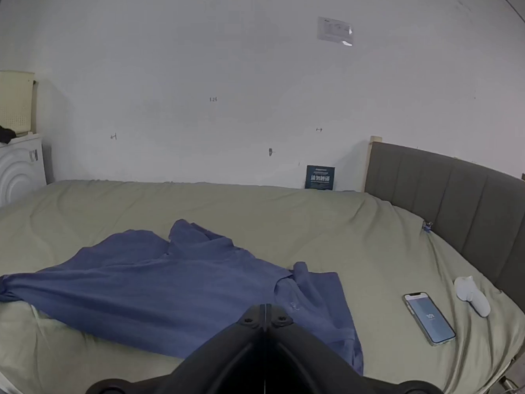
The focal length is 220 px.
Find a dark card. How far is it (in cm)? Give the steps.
Location: (320, 176)
Edges: (305, 176), (334, 179)
Span in pixels = √((334 − 305)² + (179 − 176)²) = 29 px
Physical span ≈ 18.1 cm
Distance = focal length × physical span ÷ span in pixels = 220 × 18.1 ÷ 29 = 137.3 cm
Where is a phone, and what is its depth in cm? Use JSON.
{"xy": [428, 324], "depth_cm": 32.5}
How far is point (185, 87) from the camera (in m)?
1.078
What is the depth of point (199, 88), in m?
1.088
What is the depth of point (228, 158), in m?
1.250
